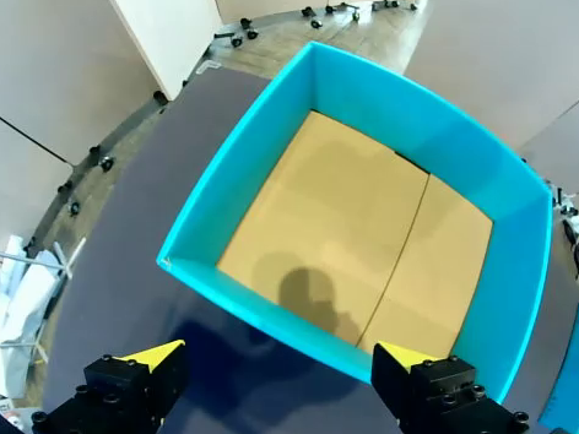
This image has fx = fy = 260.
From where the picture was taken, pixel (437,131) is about 28 centimeters away.
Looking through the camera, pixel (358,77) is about 28 centimeters away.
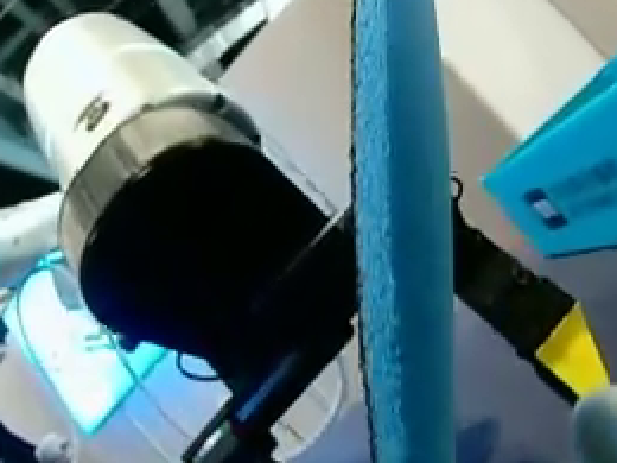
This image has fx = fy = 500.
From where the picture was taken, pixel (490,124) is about 161 centimeters away.
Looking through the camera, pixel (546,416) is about 31 centimeters away.
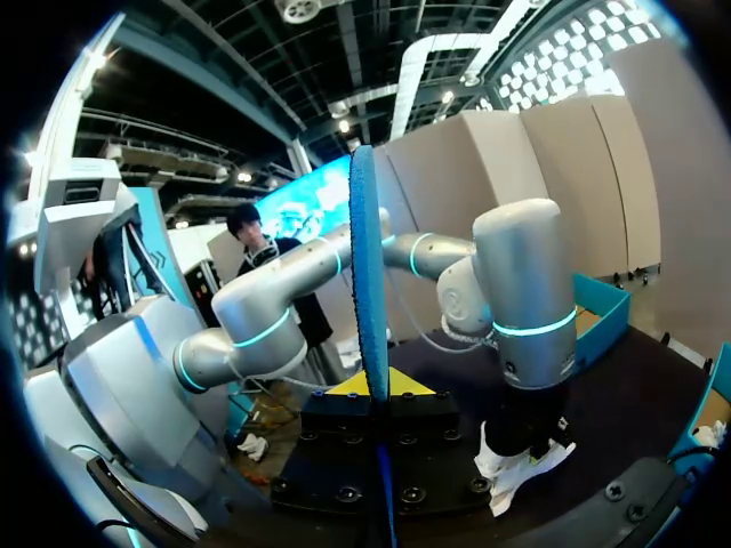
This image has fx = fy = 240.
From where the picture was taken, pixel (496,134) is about 148 centimeters away.
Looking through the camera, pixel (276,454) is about 144 centimeters away.
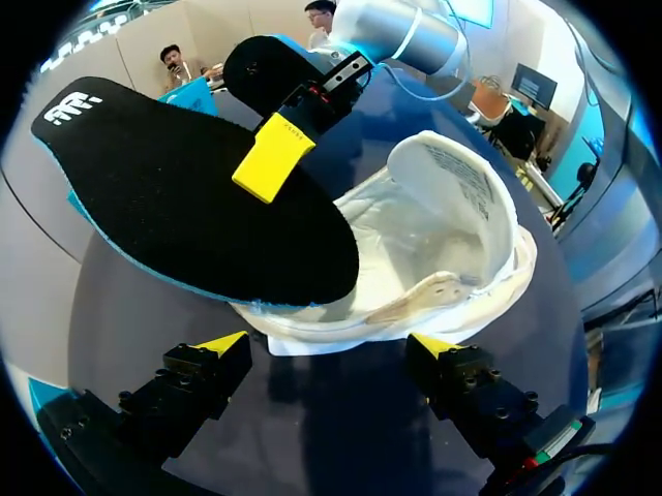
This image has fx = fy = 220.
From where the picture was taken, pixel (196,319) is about 20 centimeters away.
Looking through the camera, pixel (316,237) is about 11 centimeters away.
